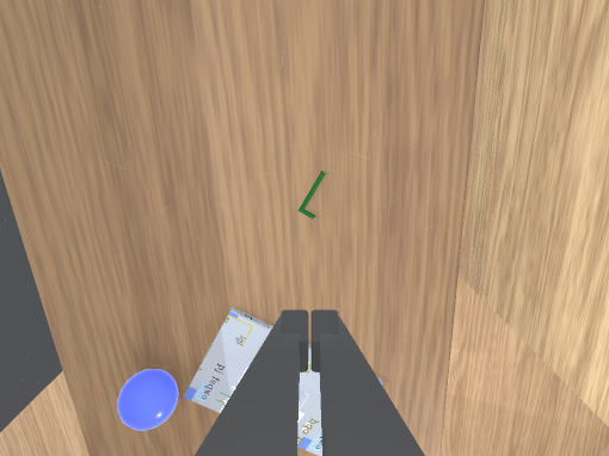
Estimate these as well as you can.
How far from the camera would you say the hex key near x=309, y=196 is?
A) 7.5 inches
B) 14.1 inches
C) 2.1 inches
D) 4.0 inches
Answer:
B
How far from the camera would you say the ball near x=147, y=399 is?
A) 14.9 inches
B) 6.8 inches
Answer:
A
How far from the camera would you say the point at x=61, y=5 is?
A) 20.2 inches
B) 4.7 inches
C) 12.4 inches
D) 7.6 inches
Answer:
C
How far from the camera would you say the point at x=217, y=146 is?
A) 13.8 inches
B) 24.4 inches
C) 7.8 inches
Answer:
A
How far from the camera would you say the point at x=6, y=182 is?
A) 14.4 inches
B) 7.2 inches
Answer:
A
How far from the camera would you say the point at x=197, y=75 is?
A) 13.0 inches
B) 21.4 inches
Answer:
A
